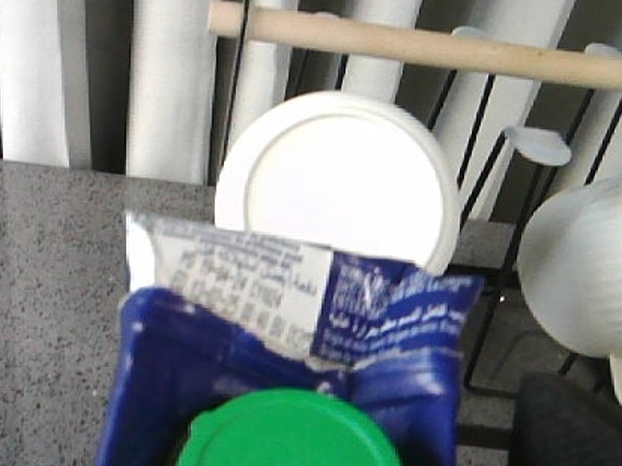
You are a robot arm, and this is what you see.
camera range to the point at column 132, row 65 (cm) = 45.7
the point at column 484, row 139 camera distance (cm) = 48.5
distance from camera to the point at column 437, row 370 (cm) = 11.7
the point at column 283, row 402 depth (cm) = 10.8
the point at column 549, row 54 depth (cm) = 31.1
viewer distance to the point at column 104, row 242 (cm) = 43.5
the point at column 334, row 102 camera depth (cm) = 26.0
